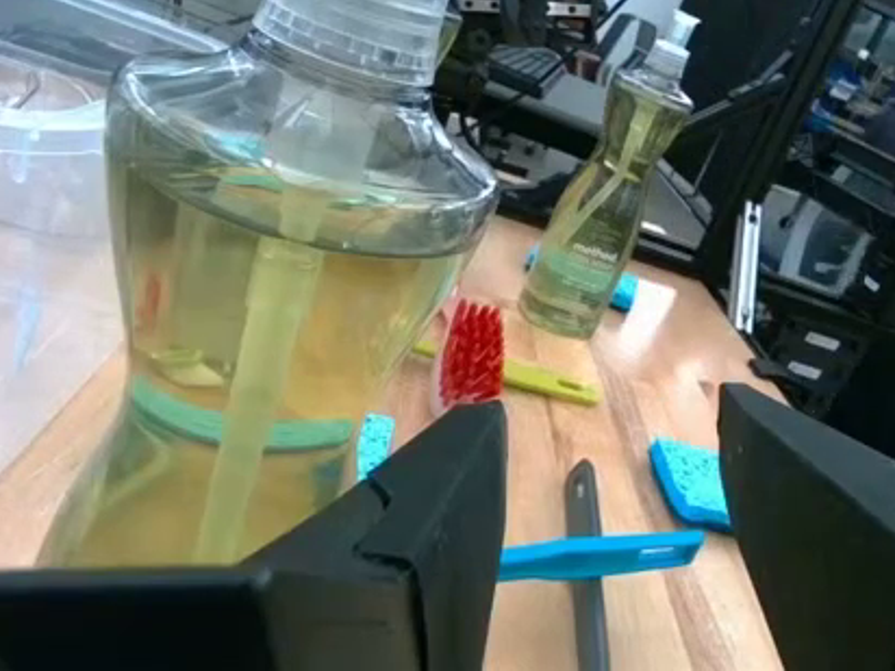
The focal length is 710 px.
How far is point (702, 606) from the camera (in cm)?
33.6
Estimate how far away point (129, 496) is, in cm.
11.5
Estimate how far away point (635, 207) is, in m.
0.544
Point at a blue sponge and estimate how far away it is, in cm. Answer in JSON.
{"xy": [681, 463], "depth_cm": 41.5}
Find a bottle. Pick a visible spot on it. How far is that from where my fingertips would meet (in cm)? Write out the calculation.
Where the fingertips would meet: pixel (605, 410), depth ≈ 11.0 cm
Bottle: pixel (300, 196), depth ≈ 9.4 cm
Forward = object depth - fingertip depth = 9.4 - 11.0 = -1.6 cm
Right of the fingertips ≈ -4.2 cm
Down from the fingertips ≈ -3.1 cm
Straight-line distance = sqrt(forward^2 + right^2 + down^2) = sqrt((-1.6)^2 + (-4.2)^2 + (-3.1)^2) = 5.5 cm
